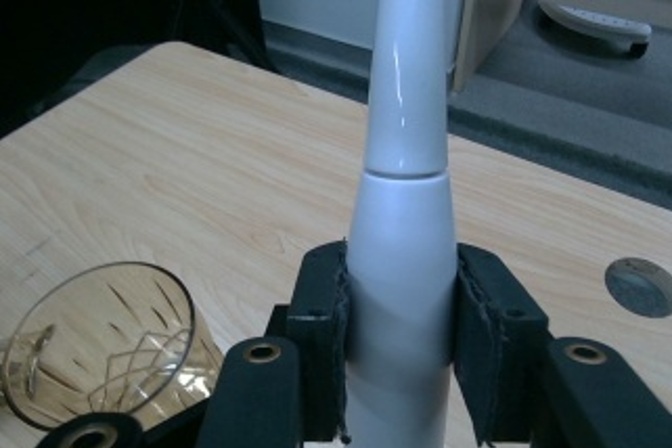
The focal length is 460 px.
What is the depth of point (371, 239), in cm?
8.4
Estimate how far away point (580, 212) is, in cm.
35.4
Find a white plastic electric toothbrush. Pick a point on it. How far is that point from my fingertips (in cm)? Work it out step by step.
Where the fingertips would meet: pixel (395, 277), depth: about 11.2 cm
White plastic electric toothbrush: pixel (402, 210), depth: about 8.0 cm
Forward = object depth - fingertip depth = 8.0 - 11.2 = -3.2 cm
Right of the fingertips: about -0.1 cm
Down from the fingertips: about -1.4 cm
Straight-line distance = sqrt(forward^2 + right^2 + down^2) = sqrt((-3.2)^2 + (-0.1)^2 + (-1.4)^2) = 3.5 cm
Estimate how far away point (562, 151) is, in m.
1.234
